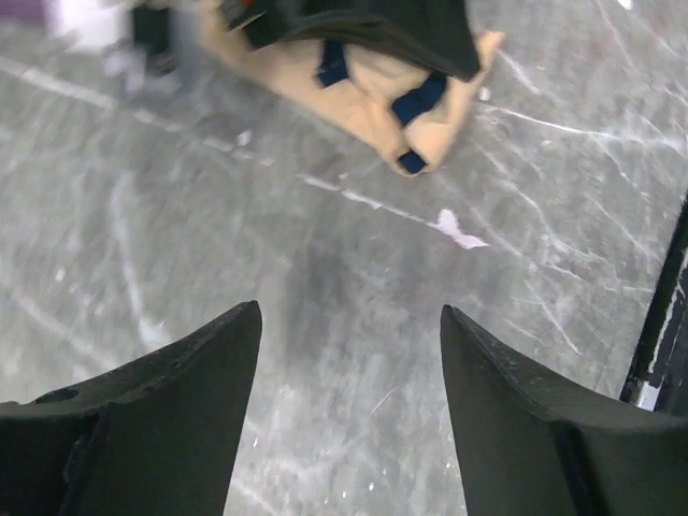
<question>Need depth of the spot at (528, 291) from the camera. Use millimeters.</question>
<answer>261 millimeters</answer>
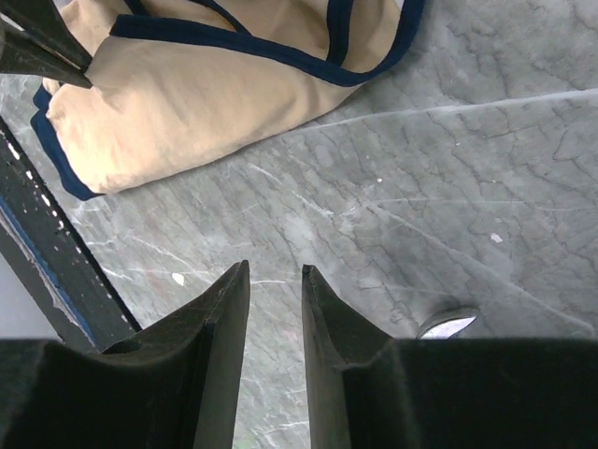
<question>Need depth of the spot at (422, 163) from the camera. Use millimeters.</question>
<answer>154 millimeters</answer>
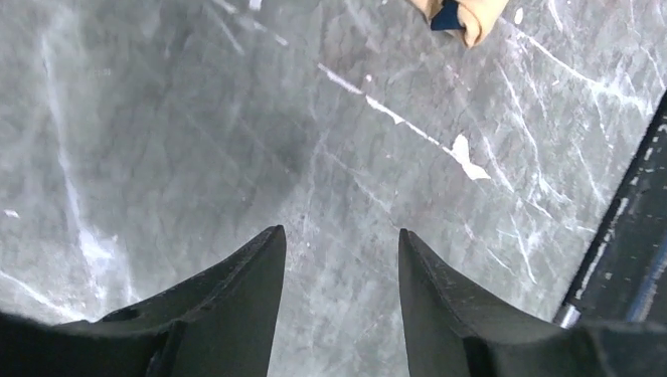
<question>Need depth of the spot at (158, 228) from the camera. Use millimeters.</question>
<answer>187 millimeters</answer>
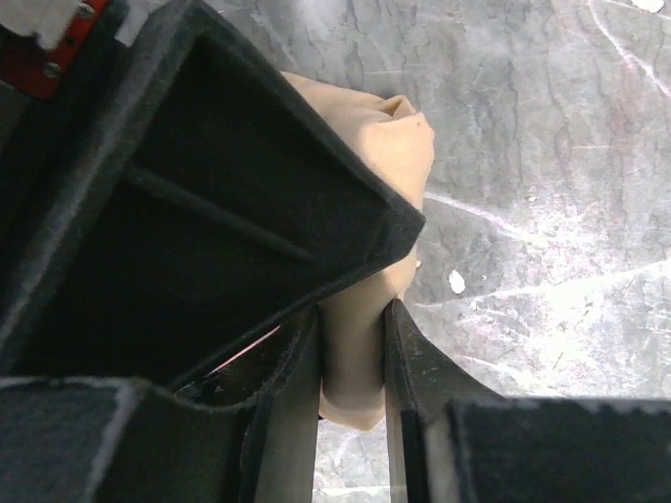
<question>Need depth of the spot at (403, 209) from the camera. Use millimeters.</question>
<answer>108 millimeters</answer>
